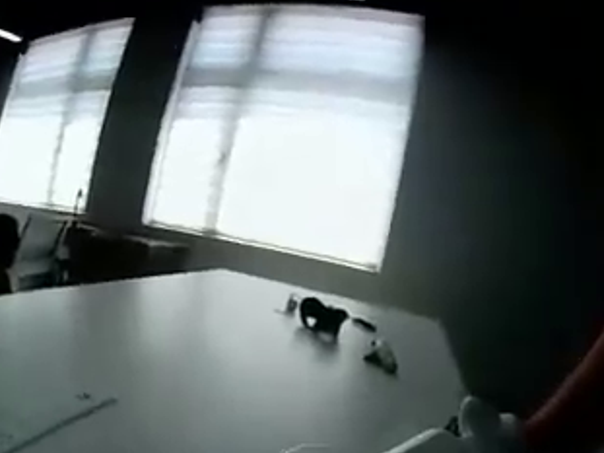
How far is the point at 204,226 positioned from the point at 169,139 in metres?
0.765

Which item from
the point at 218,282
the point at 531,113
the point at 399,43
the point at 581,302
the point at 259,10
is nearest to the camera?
the point at 218,282

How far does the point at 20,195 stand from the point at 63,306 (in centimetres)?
330.7

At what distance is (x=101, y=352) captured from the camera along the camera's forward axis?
0.686 meters

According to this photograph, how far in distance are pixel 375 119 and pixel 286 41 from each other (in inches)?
35.91

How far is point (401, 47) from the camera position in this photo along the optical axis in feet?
8.514

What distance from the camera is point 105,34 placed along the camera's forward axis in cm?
329.4

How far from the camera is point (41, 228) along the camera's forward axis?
2.166m

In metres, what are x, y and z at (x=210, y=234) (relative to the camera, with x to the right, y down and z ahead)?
(-0.626, 0.043, 2.794)

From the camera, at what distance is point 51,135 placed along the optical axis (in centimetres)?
333.1

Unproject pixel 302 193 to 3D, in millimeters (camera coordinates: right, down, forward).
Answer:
(0, -217, 2692)

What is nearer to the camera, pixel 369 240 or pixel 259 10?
pixel 369 240

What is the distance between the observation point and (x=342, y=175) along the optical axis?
2629 mm

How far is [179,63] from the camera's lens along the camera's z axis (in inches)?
117.50

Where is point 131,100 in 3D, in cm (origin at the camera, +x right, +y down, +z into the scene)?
(-137.8, -109.0, 307.5)

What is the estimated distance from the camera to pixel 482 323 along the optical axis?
227.0 cm

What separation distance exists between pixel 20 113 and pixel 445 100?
3973 mm

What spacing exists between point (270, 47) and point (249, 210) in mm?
1235

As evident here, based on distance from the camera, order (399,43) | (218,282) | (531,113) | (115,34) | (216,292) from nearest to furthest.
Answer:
(216,292) → (218,282) → (531,113) → (399,43) → (115,34)

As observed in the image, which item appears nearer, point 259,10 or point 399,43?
point 399,43

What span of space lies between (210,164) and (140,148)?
2.069 feet

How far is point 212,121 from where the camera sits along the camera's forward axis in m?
2.905
